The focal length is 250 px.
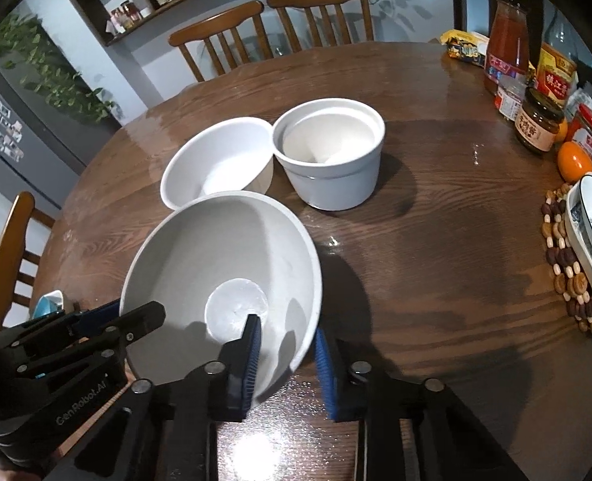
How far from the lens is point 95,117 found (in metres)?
0.840

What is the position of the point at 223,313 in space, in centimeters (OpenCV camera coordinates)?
(-5.4, 5.4, 17.1)

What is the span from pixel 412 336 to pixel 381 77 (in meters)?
0.339

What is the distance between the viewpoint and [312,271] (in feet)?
0.376

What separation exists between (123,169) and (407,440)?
50.9 cm

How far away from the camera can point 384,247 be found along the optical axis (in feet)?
0.555

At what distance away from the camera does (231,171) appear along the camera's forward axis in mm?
238

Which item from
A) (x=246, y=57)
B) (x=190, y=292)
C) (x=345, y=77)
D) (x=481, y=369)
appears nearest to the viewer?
(x=481, y=369)

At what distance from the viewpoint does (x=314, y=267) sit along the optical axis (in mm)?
114

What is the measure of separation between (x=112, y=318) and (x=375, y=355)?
17.5cm

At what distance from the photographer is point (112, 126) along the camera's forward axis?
3.275 ft

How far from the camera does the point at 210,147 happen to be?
0.228 meters

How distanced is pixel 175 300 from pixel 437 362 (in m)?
0.187

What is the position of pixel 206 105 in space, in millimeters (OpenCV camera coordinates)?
(-150, -238, 361)

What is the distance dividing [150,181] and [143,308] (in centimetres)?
23.2

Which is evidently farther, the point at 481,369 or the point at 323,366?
the point at 481,369

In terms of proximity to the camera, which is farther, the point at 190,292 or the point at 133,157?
the point at 133,157

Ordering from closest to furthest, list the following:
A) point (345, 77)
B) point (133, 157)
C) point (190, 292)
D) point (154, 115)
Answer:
point (190, 292) → point (345, 77) → point (133, 157) → point (154, 115)

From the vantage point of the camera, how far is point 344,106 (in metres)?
0.171

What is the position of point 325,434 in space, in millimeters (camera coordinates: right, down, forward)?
(20, 120, 117)

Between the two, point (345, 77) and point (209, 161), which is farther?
point (345, 77)

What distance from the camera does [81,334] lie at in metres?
0.102

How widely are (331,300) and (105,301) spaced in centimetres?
24.6
